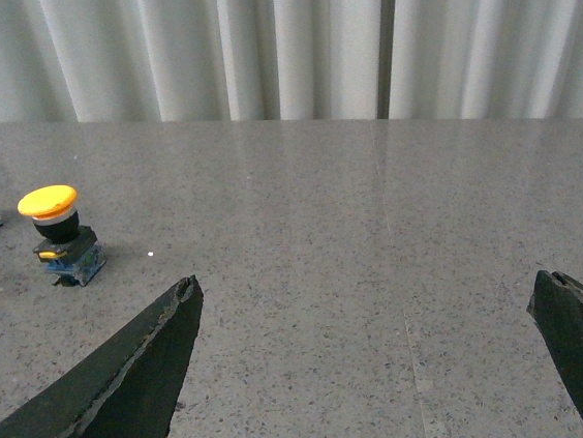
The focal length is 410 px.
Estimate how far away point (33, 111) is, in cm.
69.2
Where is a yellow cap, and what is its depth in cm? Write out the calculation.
Location: (49, 202)
Endpoints: (19, 201), (72, 201)
Apparent size = 72 - 19 = 53 px
Real size: about 3.8 cm
Depth = focal length * real size / apparent size = 410 * 3.8 / 53 = 29.4 cm
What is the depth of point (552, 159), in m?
0.523
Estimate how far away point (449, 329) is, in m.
0.289
